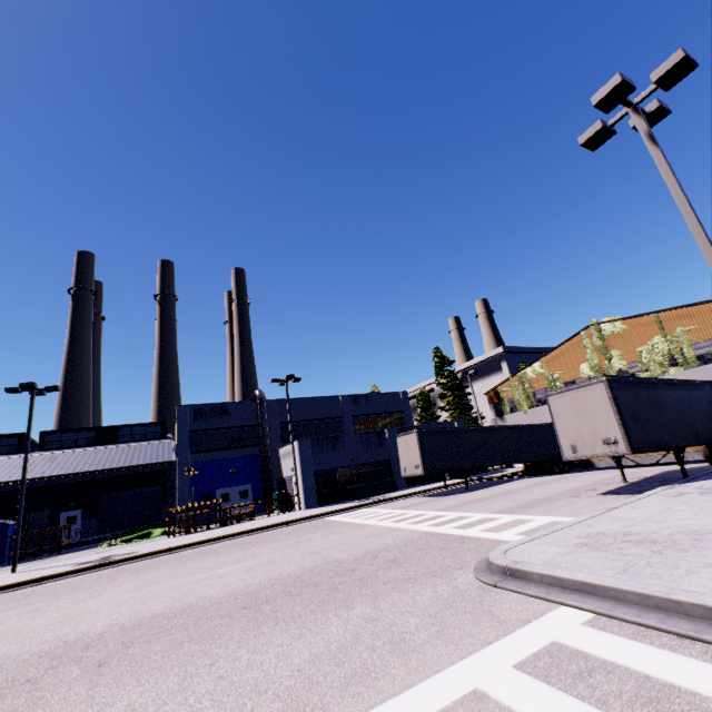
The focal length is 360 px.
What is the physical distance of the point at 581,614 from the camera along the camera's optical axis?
519cm

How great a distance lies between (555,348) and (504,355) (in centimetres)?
2335

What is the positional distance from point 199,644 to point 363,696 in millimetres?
3847

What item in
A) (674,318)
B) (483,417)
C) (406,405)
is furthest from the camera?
(406,405)

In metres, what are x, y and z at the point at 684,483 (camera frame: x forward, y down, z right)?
(11.95, 4.28, 11.04)

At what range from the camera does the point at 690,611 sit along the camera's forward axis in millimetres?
4508

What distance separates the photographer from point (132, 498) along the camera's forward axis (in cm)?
3409

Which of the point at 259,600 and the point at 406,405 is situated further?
the point at 406,405

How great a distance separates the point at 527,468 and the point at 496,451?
19.7 ft

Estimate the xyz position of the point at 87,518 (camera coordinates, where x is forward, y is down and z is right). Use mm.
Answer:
(31938, 14621, -24103)

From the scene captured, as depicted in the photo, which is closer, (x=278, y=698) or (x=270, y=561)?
(x=278, y=698)

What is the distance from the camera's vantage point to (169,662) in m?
5.91

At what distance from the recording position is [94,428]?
3681 cm

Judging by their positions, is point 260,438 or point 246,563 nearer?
point 246,563

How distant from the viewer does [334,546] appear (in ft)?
41.8

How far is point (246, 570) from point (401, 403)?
32.2m

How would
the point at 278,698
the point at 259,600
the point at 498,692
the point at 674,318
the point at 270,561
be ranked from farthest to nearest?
the point at 674,318 → the point at 270,561 → the point at 259,600 → the point at 278,698 → the point at 498,692

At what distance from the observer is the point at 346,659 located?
5.07 m

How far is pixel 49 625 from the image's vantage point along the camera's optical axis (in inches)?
359

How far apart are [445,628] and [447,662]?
96 centimetres

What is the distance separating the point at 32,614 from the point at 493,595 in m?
13.1

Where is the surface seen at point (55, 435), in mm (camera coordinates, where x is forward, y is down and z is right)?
(35375, 7904, -29903)

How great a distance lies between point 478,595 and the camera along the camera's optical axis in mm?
6453
